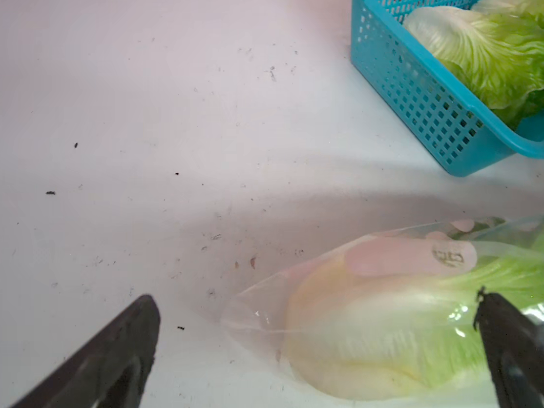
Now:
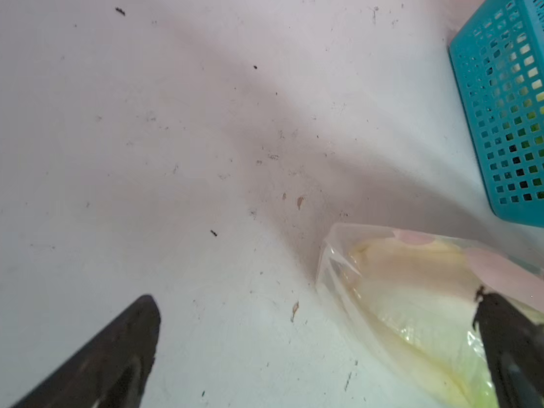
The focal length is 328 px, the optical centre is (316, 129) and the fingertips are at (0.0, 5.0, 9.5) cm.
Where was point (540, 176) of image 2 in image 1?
[456, 126]
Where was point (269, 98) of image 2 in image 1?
[197, 191]
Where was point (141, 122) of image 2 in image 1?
[91, 269]
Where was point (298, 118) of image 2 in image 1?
[228, 194]
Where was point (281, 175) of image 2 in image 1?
[228, 249]
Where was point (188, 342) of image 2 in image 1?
out of view
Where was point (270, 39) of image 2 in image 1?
[183, 144]
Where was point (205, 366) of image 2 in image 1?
out of view
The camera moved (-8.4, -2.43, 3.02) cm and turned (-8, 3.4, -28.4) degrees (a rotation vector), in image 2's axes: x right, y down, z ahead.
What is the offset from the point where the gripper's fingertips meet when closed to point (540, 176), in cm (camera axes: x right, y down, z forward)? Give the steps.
Match in image 1: (456, 126)
Lens distortion: small
With the camera's turn undone = (456, 126) rotated by (8, -3.4, 28.4) degrees = (430, 143)
Disparity in x = 430 − 540 = -110 px
Pixels from centre = 430 − 316 = 114 px
Depth = (focal length × move right − pixels from centre × move ahead) ÷ disparity = (328 × (-8.4) − 114 × 3.02) ÷ (-110) = (-2755.2 − 344.28) ÷ (-110) = -3099.48 ÷ (-110) = 28.2 cm
Right of the camera ≈ 19.2 cm
Down from the camera ≈ 3.8 cm
Offset = (right, down, depth) − fingertips = (19.2, 3.8, 28.2) − (0.0, 5.0, 9.5) = (19.2, -1.2, 18.7) cm
If I closed now, would that point be between the fingertips? no
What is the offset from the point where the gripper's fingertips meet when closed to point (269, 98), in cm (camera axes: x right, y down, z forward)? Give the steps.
Match in image 1: (197, 191)
Lens distortion: small
With the camera's turn undone = (197, 191) rotated by (8, -3.4, 28.4) degrees = (171, 77)
Disparity in x = 171 − 269 = -98 px
Pixels from centre = 171 − 316 = -145 px
Depth = (focal length × move right − pixels from centre × move ahead) ÷ disparity = (328 × (-8.4) − (-145) × 3.02) ÷ (-98) = (-2755.2 − (-437.9)) ÷ (-98) = -2317.3 ÷ (-98) = 23.6 cm
Right of the camera = (x − centre x) × depth ÷ focal length = (269 − 316) × 23.6 ÷ 328 = -3.4 cm
Down from the camera = (y − centre y) × depth ÷ focal length = (98 − 129) × 23.6 ÷ 328 = -2.2 cm
Offset = (right, down, depth) − fingertips = (-3.4, -2.2, 23.6) − (0.0, 5.0, 9.5) = (-3.4, -7.2, 14.1) cm
If I closed now, would that point be between the fingertips? no
